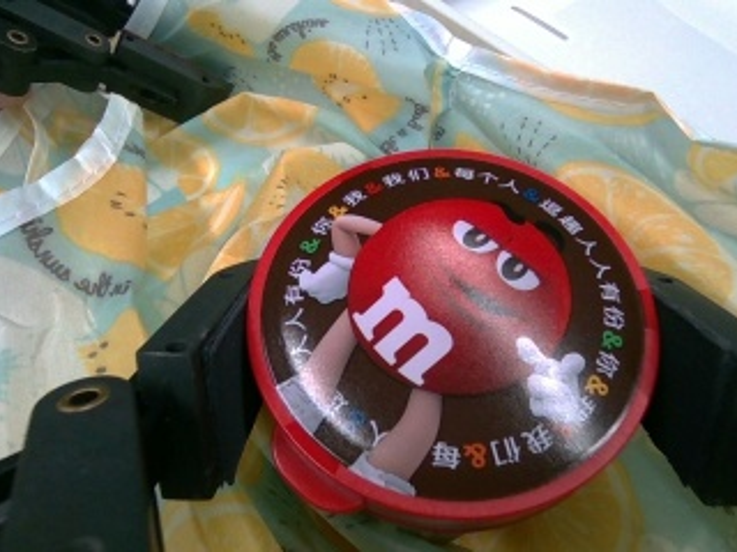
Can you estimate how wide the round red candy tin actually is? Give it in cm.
6.7

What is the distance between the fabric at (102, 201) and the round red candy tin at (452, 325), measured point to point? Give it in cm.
8.4

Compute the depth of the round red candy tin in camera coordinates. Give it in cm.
8.2

